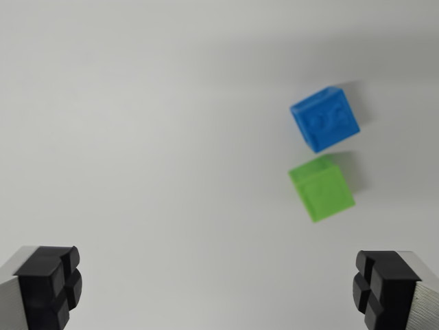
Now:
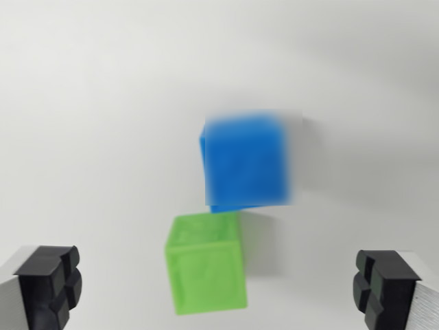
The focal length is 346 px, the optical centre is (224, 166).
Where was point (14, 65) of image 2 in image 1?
[171, 113]
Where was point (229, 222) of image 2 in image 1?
[324, 160]
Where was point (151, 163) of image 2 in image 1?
[264, 142]
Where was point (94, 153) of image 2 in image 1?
[228, 148]
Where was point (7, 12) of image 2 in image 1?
[160, 85]
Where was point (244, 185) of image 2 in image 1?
[329, 130]
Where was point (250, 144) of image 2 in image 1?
[324, 105]
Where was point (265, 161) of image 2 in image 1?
[337, 112]
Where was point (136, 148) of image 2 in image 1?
[252, 137]
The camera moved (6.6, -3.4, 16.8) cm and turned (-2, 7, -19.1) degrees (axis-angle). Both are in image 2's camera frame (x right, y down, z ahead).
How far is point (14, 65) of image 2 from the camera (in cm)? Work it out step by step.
In image 1: (171, 113)
Lens distortion: small
Corrected for the turn = (171, 113) rotated by (2, -7, 19.1) degrees = (150, 77)
Shift in x = 150 - 14 = 136 px
Pixels from centre = 150 - 224 = -74 px
Depth = (focal length * move right - pixels from centre * move ahead) / shift = (346 * 6.6 - (-74) * 16.8) / 136 = (2283.6 - (-1243.2)) / 136 = 3526.8 / 136 = 25.9 cm
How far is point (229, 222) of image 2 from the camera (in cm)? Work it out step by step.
In image 1: (324, 160)
Lens distortion: small
Corrected for the turn = (324, 160) rotated by (2, -7, 19.1) degrees = (279, 174)
Shift in x = 279 - 229 = 50 px
Pixels from centre = 279 - 224 = 55 px
Depth = (focal length * move right - pixels from centre * move ahead) / shift = (346 * 6.6 - 55 * 16.8) / 50 = (2283.6 - 924) / 50 = 1359.6 / 50 = 27.2 cm
